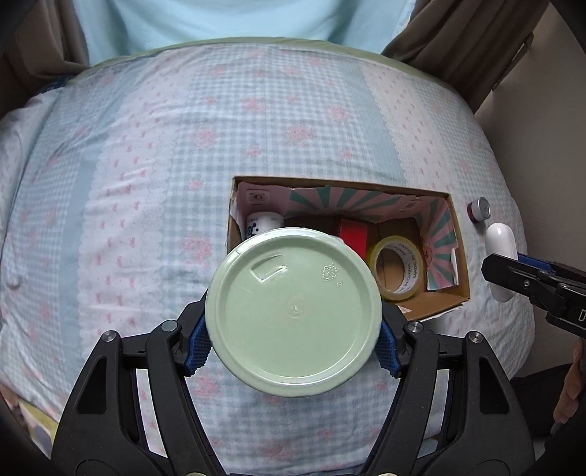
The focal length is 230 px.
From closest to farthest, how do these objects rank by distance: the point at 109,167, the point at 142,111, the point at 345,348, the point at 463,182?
the point at 345,348 < the point at 109,167 < the point at 142,111 < the point at 463,182

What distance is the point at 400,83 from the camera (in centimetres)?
50.1

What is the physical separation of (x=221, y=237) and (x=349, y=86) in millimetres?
447

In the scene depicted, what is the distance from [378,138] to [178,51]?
1.872ft

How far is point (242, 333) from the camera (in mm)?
71

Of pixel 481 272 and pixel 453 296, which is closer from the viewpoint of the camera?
pixel 453 296

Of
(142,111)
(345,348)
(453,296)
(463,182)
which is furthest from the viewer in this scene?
(463,182)

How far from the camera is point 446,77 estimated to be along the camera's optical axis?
61.2 cm

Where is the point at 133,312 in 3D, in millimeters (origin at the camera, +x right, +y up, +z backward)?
(-230, -128, -247)

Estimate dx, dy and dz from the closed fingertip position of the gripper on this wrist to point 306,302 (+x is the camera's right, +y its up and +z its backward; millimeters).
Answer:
(5, 6, 51)

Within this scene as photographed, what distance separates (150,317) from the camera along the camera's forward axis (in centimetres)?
25.2

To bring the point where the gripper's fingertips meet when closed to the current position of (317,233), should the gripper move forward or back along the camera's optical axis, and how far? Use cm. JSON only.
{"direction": "back", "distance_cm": 3.9}

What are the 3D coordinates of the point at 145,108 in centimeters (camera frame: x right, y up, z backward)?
(-31.1, 24.5, -35.6)

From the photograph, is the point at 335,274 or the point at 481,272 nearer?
the point at 335,274

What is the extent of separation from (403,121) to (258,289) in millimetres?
528

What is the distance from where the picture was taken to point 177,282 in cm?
27.6

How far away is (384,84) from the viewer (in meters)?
0.483

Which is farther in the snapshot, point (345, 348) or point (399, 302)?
point (399, 302)

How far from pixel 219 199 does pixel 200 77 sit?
323 mm

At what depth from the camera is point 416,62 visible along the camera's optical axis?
568mm

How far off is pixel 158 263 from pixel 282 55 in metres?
0.543

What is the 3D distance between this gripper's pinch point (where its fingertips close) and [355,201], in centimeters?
19.4

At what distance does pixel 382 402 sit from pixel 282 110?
1.785 feet

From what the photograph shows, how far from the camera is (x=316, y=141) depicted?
0.381 m

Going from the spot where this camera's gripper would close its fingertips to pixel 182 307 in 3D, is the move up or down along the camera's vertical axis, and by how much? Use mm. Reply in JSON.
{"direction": "down", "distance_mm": 79}

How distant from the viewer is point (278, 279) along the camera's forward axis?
83 mm

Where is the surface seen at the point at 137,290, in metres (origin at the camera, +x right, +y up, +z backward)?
(-0.223, -0.095, -0.260)
